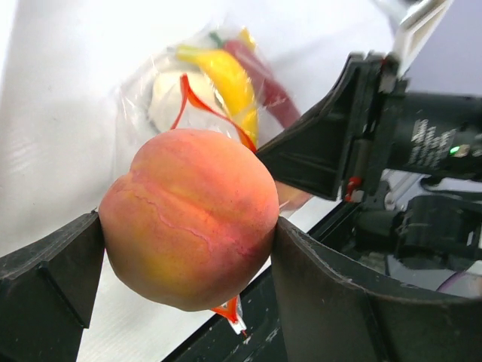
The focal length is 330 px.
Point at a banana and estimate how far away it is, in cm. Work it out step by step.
Pixel: (215, 62)
Endpoints: (219, 94), (245, 71)
Apparent size = √((245 − 219)² + (94 − 71)²) = 35 px
Actual size ≈ 3.7 cm
Depth = focal length × actual size / apparent size = 330 × 3.7 / 35 = 34.9 cm
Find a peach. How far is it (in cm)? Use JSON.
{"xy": [189, 209], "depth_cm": 12.1}
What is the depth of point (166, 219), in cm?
12.0
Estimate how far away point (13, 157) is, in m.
0.260
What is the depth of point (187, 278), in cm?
12.1
